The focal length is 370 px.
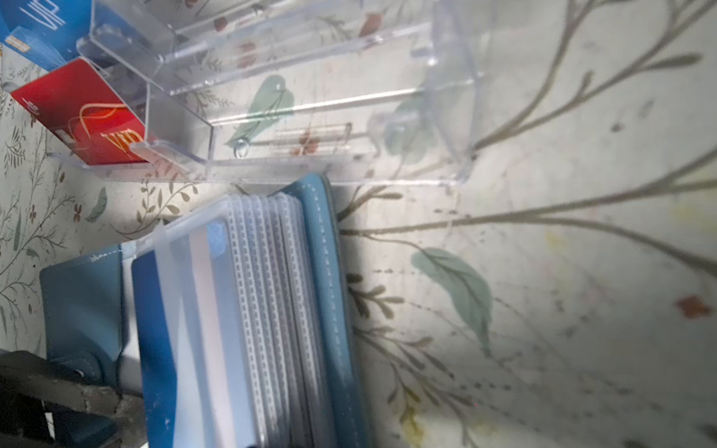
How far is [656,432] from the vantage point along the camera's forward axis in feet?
0.259

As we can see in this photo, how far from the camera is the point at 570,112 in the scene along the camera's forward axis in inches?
3.66

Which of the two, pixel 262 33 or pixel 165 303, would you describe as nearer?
pixel 165 303

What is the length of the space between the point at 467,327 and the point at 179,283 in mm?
81

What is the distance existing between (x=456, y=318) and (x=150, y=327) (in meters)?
0.095

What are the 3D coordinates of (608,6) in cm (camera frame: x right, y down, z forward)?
(4.9, -4.1, 9.3)

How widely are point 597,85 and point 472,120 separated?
0.023 metres

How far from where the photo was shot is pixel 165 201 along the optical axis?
16.0cm

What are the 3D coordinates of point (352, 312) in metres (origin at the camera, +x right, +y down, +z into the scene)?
(-0.002, 0.024, 0.110)

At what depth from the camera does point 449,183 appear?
0.102 m

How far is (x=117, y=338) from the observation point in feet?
0.423

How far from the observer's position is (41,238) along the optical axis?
0.756ft

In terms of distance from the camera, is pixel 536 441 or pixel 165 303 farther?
pixel 165 303

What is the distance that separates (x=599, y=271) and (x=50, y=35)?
21.0cm

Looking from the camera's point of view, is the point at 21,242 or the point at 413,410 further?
the point at 21,242

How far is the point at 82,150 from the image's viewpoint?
168 millimetres

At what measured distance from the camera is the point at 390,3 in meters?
0.117

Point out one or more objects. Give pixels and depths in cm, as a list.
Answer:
- slate-blue fold-over card holder [319,276]: 10.5 cm
